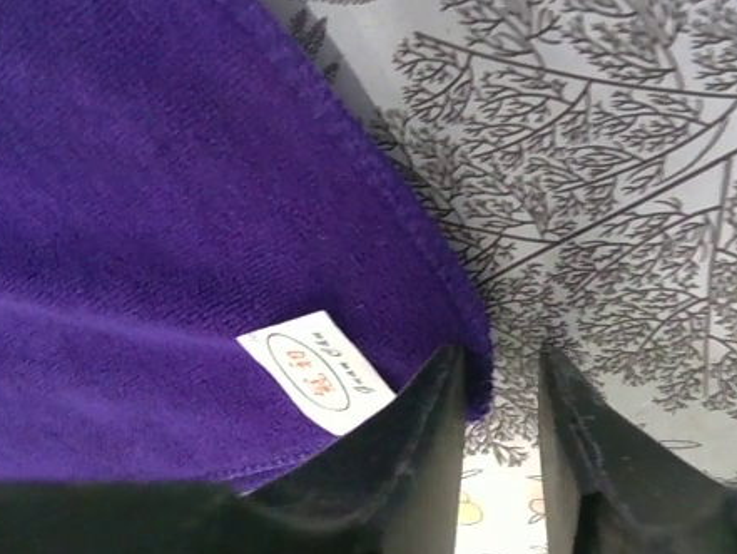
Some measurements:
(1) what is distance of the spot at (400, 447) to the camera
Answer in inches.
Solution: 3.6 inches
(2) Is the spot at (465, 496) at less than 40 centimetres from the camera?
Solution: yes
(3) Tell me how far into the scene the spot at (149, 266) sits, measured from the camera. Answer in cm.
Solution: 16.7 centimetres
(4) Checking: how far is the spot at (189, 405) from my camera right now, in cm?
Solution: 18.9 centimetres
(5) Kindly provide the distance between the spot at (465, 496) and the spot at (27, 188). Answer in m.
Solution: 0.123 metres
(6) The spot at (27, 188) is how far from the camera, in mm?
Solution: 169 millimetres
